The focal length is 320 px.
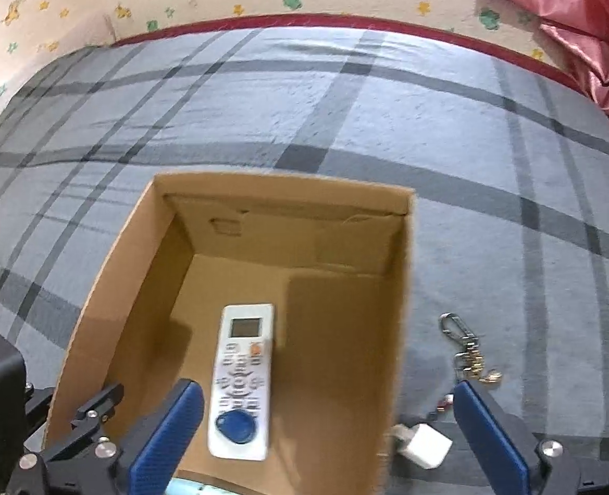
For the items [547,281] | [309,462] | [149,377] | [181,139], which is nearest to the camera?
[309,462]

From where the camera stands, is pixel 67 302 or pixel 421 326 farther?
pixel 67 302

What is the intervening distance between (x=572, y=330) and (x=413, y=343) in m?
0.190

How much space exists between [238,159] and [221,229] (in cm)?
16.5

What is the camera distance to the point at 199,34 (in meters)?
0.774

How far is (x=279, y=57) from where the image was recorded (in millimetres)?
610

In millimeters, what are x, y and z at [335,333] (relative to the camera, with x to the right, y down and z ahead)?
(27, 75, 273)

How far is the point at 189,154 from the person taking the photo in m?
0.450

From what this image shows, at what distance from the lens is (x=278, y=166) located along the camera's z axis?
1.329ft

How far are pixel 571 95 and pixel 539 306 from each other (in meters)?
0.680

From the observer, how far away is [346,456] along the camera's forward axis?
21.1 centimetres

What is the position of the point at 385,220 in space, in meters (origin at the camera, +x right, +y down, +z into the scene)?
(0.060, -0.021, 0.235)

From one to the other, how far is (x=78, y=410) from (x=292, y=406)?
17.1 cm

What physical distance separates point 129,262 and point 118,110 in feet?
1.817

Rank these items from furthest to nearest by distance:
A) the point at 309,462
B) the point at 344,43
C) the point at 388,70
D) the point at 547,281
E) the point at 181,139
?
the point at 344,43
the point at 388,70
the point at 181,139
the point at 547,281
the point at 309,462

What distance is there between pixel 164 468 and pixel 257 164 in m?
0.383

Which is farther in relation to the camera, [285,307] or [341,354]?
[285,307]

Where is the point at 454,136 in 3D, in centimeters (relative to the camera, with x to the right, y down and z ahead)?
(22.1, -17.5, 43.1)

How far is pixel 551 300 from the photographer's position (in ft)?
0.885

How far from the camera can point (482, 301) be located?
27.9cm

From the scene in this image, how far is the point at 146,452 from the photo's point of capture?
0.067 meters

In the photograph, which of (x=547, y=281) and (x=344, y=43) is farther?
(x=344, y=43)

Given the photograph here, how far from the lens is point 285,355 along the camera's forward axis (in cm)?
26.6
